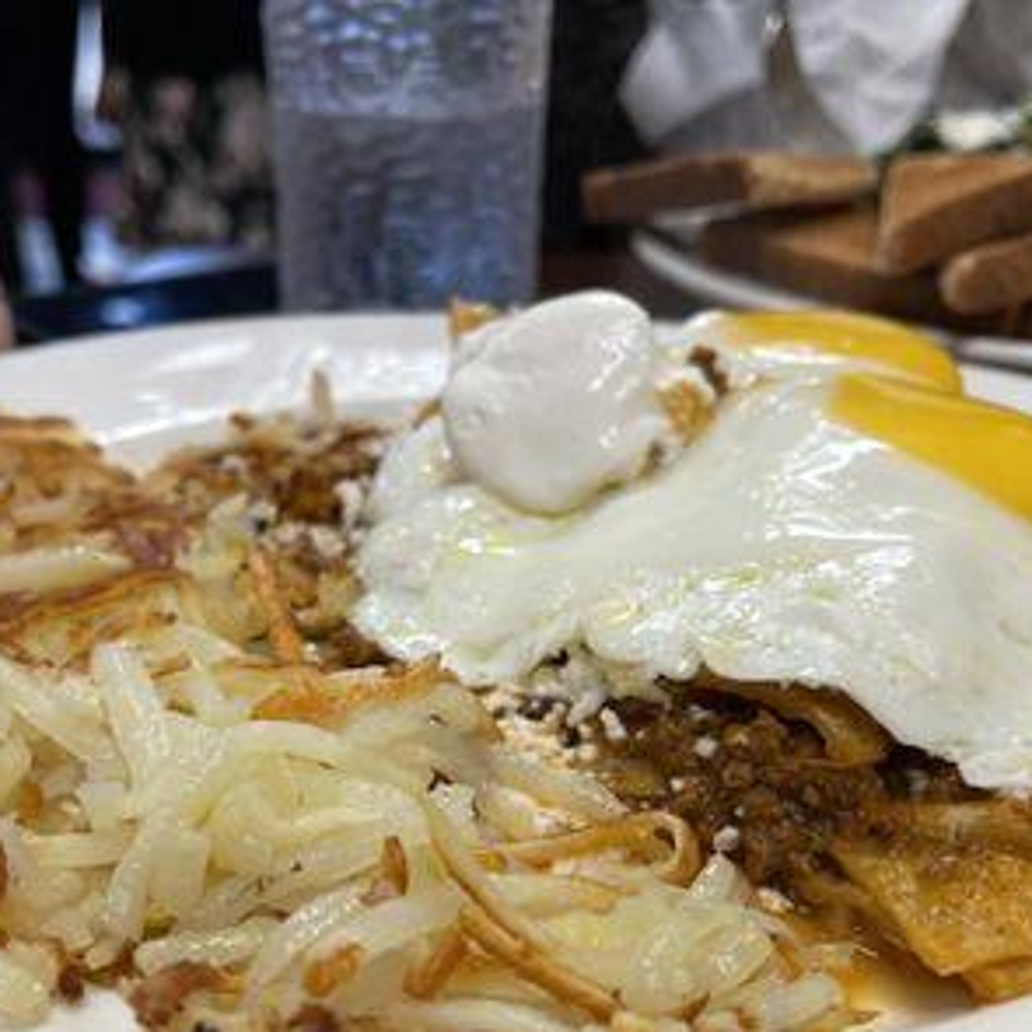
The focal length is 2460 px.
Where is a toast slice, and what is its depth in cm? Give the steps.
Location: (725, 183)
Edge pixels: (582, 194), (876, 176)
Apparent span = √((876 − 582)² + (194 − 176)²) = 295 px
Real span ≈ 6.8 cm
Depth = focal length × real span ÷ apparent span = 2460 × 6.8 ÷ 295 = 56.7 cm
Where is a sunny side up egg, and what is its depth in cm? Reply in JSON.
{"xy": [830, 554], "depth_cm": 30.6}
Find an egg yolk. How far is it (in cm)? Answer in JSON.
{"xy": [988, 453], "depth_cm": 31.9}
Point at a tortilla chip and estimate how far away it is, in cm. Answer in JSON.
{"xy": [1023, 886], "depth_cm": 28.6}
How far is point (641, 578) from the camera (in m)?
0.316
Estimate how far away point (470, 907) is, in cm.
25.8
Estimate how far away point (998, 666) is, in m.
0.299
